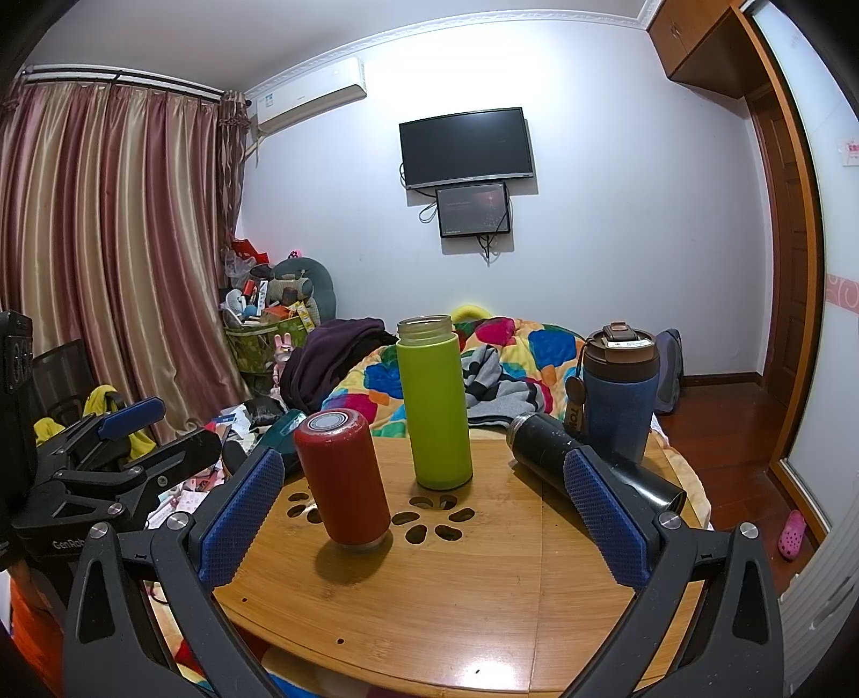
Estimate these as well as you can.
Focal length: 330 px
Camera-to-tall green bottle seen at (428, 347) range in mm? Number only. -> 305
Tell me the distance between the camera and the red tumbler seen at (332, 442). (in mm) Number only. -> 227
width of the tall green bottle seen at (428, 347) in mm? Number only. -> 59
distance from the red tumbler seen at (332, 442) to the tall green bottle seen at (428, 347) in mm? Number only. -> 126
